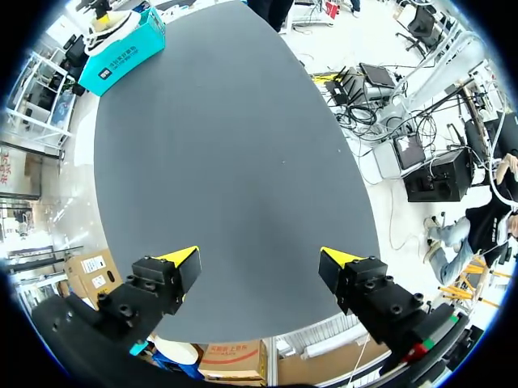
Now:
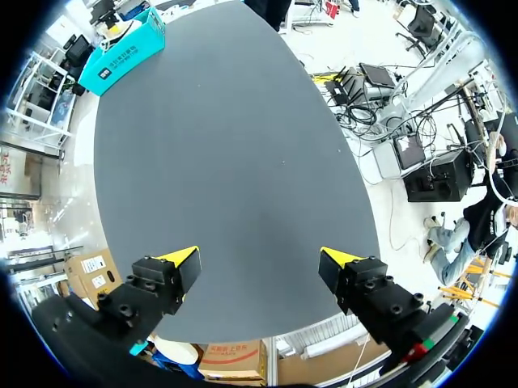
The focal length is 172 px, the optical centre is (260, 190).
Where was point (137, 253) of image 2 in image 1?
[138, 253]
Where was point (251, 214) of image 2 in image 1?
[251, 214]
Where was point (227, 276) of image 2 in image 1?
[228, 276]
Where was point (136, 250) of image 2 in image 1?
[136, 250]
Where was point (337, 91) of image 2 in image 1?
[337, 91]
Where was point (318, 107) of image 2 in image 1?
[318, 107]
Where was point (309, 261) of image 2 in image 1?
[309, 261]
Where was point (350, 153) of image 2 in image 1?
[350, 154]
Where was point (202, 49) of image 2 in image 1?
[202, 49]
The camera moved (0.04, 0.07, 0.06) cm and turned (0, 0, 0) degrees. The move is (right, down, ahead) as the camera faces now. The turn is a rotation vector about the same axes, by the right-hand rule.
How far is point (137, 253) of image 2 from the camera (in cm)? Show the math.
In image 1: (138, 253)
Lens distortion: too large to triangulate
Estimated depth ≈ 33.8 cm
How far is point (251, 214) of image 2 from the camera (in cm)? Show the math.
In image 1: (251, 214)
Lens distortion: small
Corrected for the turn = (251, 214) rotated by (0, 0, 0) degrees = (251, 214)
Shift in x = 251 - 251 = 0 px, too small to triangulate
Estimated depth ≈ 32.8 cm
